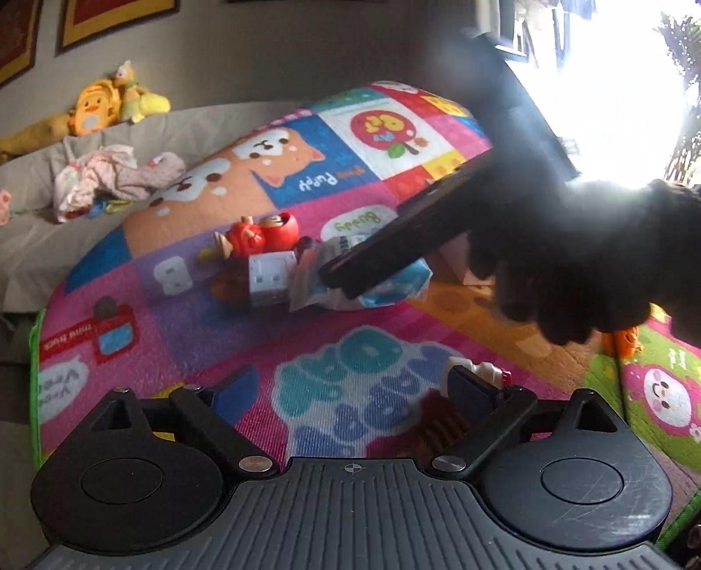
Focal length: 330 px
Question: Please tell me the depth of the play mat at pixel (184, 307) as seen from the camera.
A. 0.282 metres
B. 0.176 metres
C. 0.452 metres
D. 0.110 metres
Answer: A

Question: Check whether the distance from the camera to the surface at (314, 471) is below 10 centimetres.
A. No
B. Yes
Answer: B

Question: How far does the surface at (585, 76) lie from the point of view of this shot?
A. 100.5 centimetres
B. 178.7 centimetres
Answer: B

